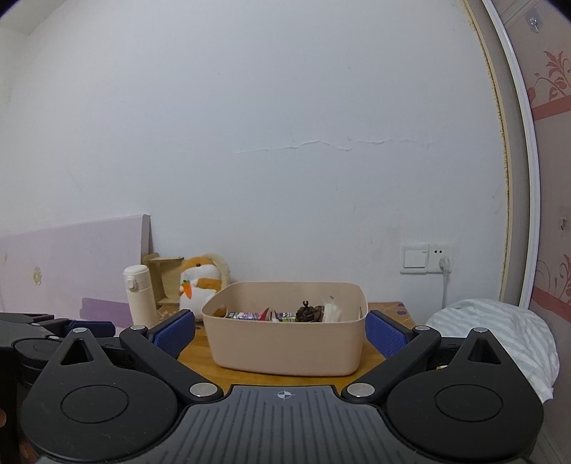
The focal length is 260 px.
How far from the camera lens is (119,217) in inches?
31.64

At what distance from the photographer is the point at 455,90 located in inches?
22.91

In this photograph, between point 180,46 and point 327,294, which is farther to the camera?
point 180,46

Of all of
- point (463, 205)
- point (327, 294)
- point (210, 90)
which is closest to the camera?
point (327, 294)

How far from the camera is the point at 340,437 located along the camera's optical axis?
0.042m

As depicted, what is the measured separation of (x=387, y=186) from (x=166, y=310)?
0.746 metres

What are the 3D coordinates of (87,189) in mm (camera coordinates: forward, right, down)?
(855, -809, -247)

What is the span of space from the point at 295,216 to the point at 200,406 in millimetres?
710

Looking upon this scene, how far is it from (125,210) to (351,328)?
854 millimetres

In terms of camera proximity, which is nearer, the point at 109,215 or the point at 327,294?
the point at 327,294

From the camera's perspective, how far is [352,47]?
2.009ft

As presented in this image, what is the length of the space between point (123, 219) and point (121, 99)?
48.0 centimetres

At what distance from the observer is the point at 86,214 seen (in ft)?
2.874

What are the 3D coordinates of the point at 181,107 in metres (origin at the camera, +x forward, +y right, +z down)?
(0.734, -0.336, -0.466)

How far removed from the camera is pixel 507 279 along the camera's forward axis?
64.3cm

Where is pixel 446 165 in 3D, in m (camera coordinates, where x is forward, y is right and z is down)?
(0.642, 0.472, -0.246)

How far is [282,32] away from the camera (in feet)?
2.078

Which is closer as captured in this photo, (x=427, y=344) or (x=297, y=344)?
(x=427, y=344)

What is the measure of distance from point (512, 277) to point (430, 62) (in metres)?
0.738

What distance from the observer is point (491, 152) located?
0.600m

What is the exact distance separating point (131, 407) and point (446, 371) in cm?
8.0

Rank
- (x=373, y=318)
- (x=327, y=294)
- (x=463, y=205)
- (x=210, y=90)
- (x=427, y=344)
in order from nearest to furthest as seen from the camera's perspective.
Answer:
1. (x=427, y=344)
2. (x=373, y=318)
3. (x=327, y=294)
4. (x=463, y=205)
5. (x=210, y=90)

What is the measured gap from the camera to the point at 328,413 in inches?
1.95
